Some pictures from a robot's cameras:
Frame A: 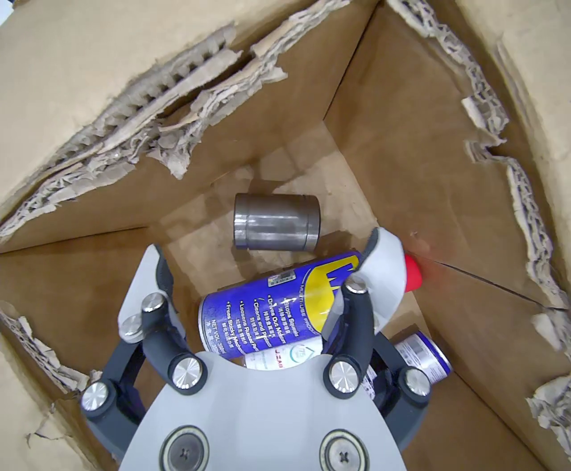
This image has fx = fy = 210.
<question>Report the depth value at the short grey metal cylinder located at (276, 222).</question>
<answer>Its depth is about 18cm.</answer>
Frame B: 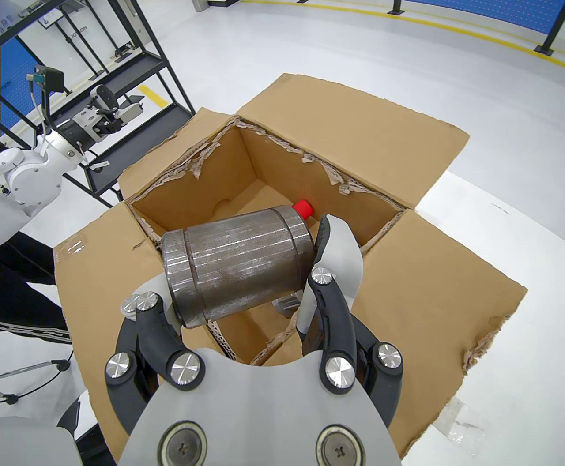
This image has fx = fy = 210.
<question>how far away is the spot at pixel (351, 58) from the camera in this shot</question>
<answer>It's roughly 180cm from the lens.</answer>
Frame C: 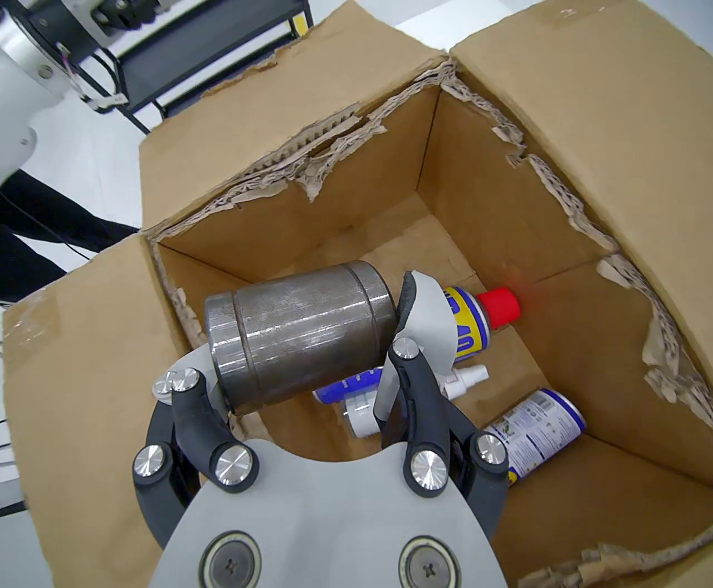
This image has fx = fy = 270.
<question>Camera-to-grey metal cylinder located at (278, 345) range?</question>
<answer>Estimated at 10cm.</answer>
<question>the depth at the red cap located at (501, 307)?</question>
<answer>Depth: 22cm.</answer>
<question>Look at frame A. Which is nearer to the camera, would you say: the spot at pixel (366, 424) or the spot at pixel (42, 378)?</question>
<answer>The spot at pixel (366, 424), it seems.</answer>
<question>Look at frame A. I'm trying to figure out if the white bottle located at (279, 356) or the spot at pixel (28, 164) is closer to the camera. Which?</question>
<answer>The nearer one is the spot at pixel (28, 164).</answer>
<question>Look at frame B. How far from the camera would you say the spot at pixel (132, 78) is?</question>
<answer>Somewhere near 97cm.</answer>
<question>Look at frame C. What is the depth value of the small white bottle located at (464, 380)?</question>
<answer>Roughly 23cm.</answer>
